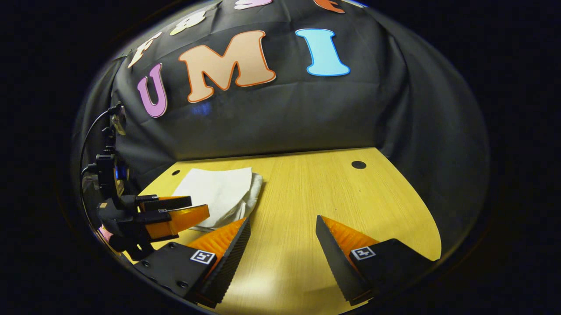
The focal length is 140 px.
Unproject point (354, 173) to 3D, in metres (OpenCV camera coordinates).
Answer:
(0.248, 0.047, 0.428)

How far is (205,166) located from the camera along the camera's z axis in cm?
64.9

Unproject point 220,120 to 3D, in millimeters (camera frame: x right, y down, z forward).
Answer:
(-261, -198, 541)

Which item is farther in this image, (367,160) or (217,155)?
(217,155)

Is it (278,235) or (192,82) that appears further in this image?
(192,82)

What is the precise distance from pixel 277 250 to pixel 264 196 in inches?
7.66

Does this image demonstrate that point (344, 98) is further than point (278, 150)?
No

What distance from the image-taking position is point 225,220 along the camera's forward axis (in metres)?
0.275

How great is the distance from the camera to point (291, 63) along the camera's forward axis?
15.70 inches

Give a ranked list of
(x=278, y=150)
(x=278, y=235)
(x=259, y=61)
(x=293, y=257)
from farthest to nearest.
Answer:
(x=278, y=150) → (x=259, y=61) → (x=278, y=235) → (x=293, y=257)

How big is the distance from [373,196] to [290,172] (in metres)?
0.297

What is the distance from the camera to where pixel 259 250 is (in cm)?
23.7

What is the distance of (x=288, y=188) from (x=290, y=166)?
0.461 ft

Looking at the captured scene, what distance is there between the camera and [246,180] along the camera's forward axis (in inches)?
16.28

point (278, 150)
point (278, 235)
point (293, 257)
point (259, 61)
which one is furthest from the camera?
point (278, 150)

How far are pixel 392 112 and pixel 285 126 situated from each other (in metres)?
0.496

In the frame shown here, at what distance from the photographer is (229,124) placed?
552 millimetres

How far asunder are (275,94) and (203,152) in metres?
0.483

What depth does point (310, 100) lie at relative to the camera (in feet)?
1.540

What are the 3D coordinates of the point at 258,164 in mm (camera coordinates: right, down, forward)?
(-96, 17, 594)

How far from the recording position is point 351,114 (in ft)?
1.567

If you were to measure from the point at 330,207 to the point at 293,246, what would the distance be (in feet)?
0.475

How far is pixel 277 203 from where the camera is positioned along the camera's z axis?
369mm
